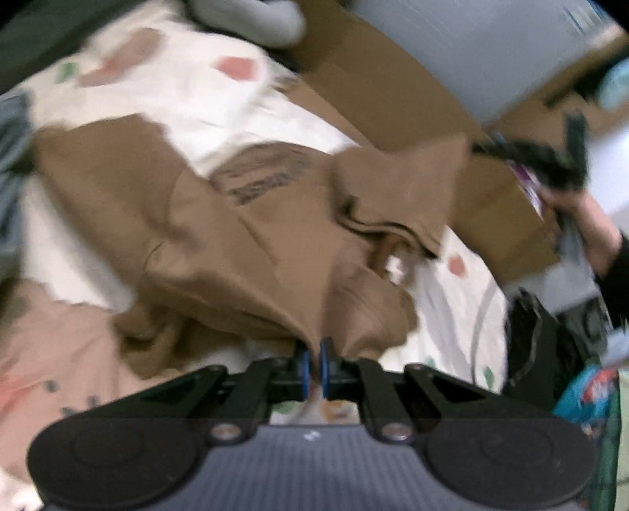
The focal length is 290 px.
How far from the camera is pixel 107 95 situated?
239 millimetres

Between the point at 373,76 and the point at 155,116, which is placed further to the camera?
the point at 373,76

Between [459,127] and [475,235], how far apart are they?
0.279m

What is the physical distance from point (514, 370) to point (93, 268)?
72.1 cm

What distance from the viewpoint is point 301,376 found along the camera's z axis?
0.298 ft

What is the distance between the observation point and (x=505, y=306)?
62.0 cm

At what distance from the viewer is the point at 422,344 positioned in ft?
1.350

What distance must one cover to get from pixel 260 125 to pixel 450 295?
0.457 metres

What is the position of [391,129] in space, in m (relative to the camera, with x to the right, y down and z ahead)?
(0.182, -0.337, 0.599)

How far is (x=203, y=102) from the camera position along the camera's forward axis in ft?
1.079

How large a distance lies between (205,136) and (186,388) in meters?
0.340

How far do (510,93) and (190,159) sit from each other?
27.63 inches

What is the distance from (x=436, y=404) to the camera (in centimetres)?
7.0

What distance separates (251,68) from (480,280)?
66.5cm

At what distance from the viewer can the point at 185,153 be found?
0.303 metres

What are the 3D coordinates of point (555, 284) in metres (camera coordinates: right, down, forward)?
(0.740, 0.031, 0.656)

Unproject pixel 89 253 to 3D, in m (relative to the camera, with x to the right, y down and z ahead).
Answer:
(-0.199, -0.018, 0.200)

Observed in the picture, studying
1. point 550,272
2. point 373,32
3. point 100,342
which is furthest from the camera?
point 550,272

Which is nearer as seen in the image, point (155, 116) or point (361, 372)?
point (361, 372)

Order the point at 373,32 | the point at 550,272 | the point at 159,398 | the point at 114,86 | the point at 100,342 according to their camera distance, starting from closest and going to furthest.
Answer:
the point at 159,398, the point at 100,342, the point at 114,86, the point at 373,32, the point at 550,272

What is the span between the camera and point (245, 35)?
1.192ft

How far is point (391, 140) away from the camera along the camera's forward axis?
61.7 cm

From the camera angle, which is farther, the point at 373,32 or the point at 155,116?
the point at 373,32
